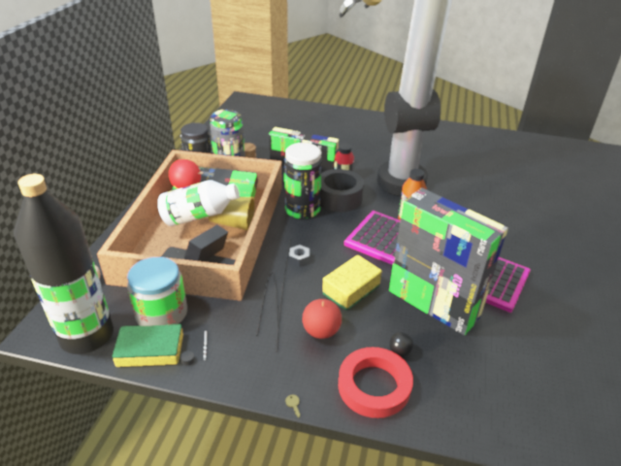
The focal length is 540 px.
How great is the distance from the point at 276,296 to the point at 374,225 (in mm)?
287

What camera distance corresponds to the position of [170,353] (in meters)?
0.872

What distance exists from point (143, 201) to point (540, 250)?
84.5 cm

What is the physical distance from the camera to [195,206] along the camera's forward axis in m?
1.068

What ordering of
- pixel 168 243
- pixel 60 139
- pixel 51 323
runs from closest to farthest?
1. pixel 51 323
2. pixel 168 243
3. pixel 60 139

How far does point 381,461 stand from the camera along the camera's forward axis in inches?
64.52

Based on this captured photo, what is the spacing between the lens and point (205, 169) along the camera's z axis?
1.243 m

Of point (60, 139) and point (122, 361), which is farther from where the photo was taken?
point (60, 139)

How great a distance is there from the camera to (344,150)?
126.8 cm

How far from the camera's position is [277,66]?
9.240 ft

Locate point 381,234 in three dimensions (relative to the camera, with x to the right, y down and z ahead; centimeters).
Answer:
(15.2, 0.3, 113.8)

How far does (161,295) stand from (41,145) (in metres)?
0.629

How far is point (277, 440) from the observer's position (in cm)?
169.3

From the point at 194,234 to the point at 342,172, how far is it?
1.221ft

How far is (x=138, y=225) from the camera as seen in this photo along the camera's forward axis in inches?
43.87

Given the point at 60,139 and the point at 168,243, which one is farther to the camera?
the point at 60,139

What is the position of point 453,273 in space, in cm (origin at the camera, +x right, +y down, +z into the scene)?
(24.1, 6.8, 89.2)
